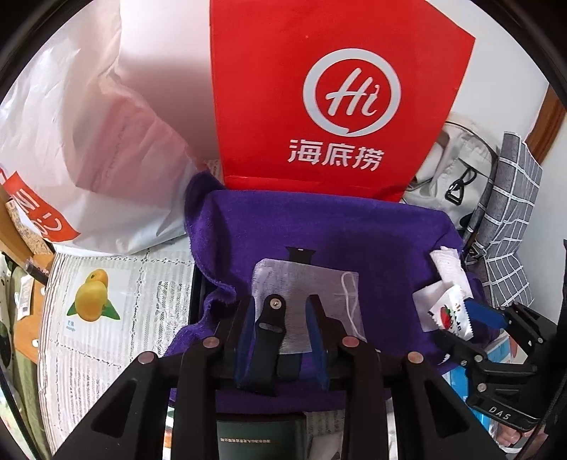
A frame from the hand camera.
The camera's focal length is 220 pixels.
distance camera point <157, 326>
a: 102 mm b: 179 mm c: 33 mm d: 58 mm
b
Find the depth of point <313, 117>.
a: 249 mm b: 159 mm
b
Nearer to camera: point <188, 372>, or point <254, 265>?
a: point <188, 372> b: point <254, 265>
a
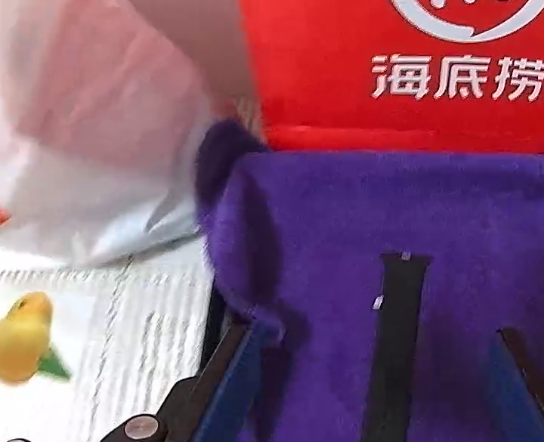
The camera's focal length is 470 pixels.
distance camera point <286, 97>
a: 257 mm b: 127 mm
a
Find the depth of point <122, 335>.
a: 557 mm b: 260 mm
b
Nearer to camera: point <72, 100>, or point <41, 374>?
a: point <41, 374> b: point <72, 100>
b
